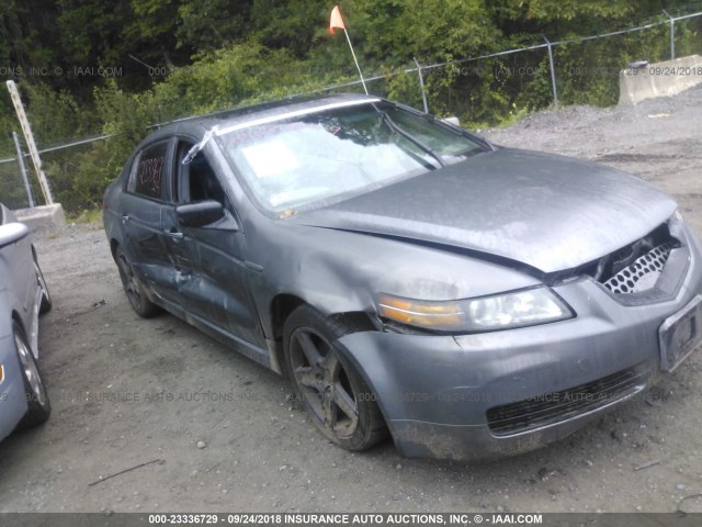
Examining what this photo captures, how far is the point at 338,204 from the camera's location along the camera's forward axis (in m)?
3.68

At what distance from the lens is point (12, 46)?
2378cm

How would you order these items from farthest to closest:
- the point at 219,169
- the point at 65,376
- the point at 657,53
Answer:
the point at 657,53 → the point at 65,376 → the point at 219,169

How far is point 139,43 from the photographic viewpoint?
2544 centimetres

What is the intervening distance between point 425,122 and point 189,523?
9.58 ft

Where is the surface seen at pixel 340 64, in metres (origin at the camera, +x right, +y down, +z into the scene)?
(-0.27, -5.10, 17.88)

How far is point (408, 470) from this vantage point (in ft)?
10.9

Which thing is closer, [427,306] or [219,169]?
[427,306]

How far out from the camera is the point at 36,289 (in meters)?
5.86

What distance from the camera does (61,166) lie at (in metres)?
13.6

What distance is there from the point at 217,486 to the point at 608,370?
76.4 inches

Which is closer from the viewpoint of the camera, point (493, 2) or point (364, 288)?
point (364, 288)

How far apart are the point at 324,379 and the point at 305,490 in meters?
0.54

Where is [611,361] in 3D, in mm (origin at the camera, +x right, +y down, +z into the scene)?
(1055, 398, 2828)

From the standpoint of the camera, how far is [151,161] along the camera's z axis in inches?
202

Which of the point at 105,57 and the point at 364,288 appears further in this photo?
the point at 105,57

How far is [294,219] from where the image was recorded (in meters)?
3.63

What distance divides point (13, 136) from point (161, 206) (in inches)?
375

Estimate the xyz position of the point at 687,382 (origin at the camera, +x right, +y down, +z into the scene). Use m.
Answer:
(1.75, 0.62, 3.64)

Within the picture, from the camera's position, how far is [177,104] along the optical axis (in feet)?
52.5

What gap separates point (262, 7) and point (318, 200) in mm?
18889

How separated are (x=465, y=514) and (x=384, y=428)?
54 cm

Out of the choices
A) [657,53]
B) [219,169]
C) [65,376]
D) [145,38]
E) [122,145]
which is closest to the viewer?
[219,169]
